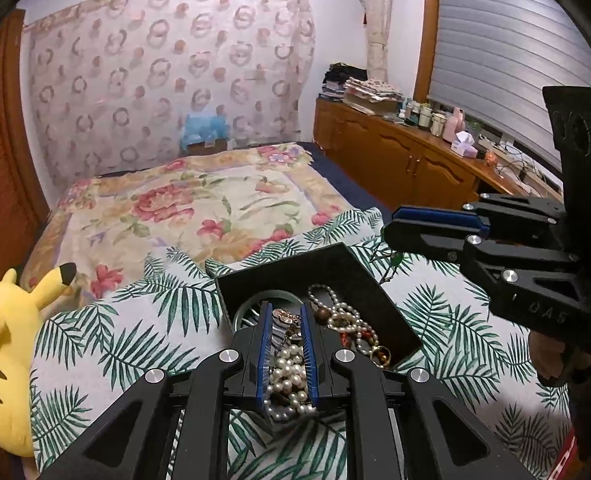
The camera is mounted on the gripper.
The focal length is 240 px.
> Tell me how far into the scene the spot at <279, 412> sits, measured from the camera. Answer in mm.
Roughly 155 mm from the viewpoint.
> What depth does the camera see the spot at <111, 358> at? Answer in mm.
Depth: 165 mm.
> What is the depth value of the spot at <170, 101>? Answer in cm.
Close to 141.1 cm.
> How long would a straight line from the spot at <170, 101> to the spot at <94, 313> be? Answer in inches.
It's about 70.1 in.
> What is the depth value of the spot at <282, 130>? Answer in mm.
Its depth is about 1929 mm.
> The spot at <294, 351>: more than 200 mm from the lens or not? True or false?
false
